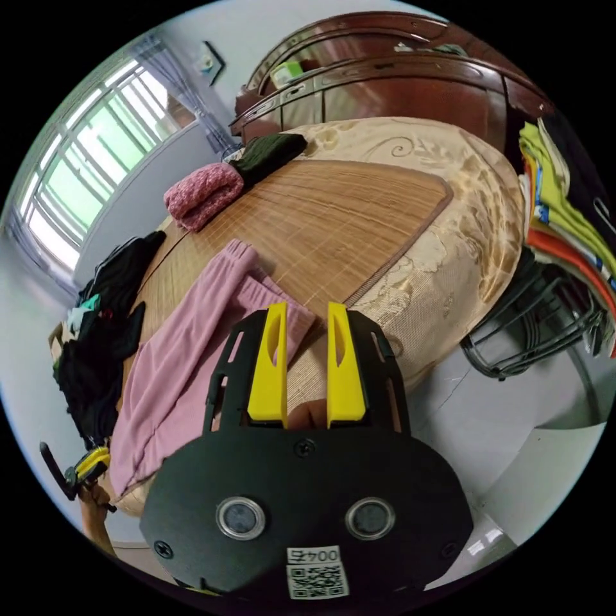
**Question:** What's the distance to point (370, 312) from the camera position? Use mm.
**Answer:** Roughly 353 millimeters from the viewpoint.

